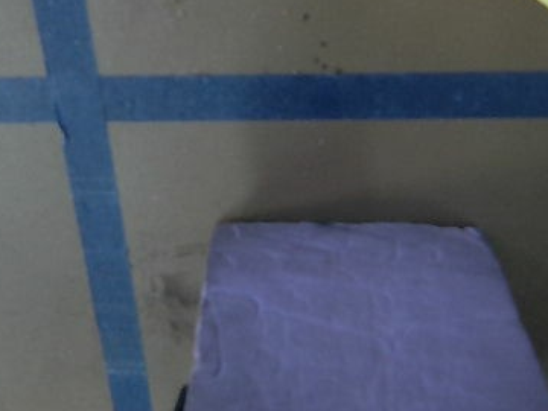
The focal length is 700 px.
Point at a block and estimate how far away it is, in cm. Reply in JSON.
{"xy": [361, 376], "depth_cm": 11.2}
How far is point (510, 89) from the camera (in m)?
0.139
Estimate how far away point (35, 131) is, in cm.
14.5
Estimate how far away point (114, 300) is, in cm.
16.6
